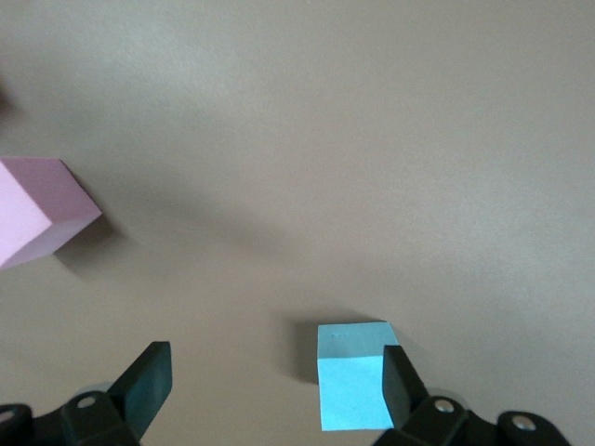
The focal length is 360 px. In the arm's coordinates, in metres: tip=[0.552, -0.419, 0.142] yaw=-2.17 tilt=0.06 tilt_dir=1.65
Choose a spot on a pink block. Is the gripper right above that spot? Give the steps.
Pink block: pixel (46, 208)
Going straight down, the gripper lands at: (296, 278)
Gap right in the image ≈ -0.177 m
Gap up in the image ≈ 0.067 m
Image right, in the arm's axes = (cos(yaw), sin(yaw)) = (cos(-2.17), sin(-2.17)) = (-0.564, -0.826)
Image up, in the arm's axes = (-sin(yaw), cos(yaw)) = (0.826, -0.564)
Move = gap right × image right + gap up × image up = -0.177 × (-0.564, -0.826) + 0.067 × (0.826, -0.564) = (0.155, 0.108) m
Target = tip + move = (0.552, -0.419) + (0.155, 0.108) = (0.707, -0.311) m
Length of the move = √(0.155² + 0.108²) = 0.189 m
Lined up (within 0.02 m)? 0.189 ≥ 0.02, so no
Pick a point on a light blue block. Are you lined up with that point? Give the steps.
Light blue block: pixel (350, 347)
Going straight down, the gripper lands at: (296, 278)
Gap right in the image ≈ 0.042 m
Gap up in the image ≈ -0.042 m
Image right, in the arm's axes = (cos(yaw), sin(yaw)) = (cos(-2.17), sin(-2.17)) = (-0.564, -0.826)
Image up, in the arm's axes = (-sin(yaw), cos(yaw)) = (0.826, -0.564)
Move = gap right × image right + gap up × image up = 0.042 × (-0.564, -0.826) + (-0.042) × (0.826, -0.564) = (-0.058, -0.011) m
Target = tip + move = (0.552, -0.419) + (-0.058, -0.011) = (0.494, -0.430) m
Length of the move = √((-0.058)² + (-0.011)²) = 0.059 m
Lined up (within 0.02 m)? 0.059 ≥ 0.02, so no
